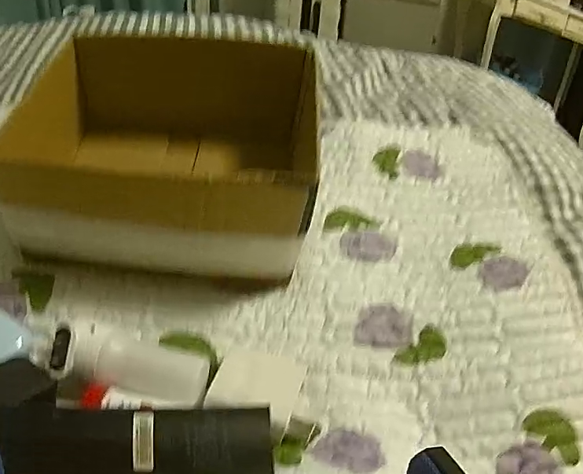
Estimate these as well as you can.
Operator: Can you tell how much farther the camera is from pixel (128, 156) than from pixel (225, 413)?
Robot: 20 cm
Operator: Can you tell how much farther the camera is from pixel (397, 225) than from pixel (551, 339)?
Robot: 11 cm
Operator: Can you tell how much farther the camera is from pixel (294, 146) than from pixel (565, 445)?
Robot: 18 cm
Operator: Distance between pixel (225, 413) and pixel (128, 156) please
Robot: 29 cm
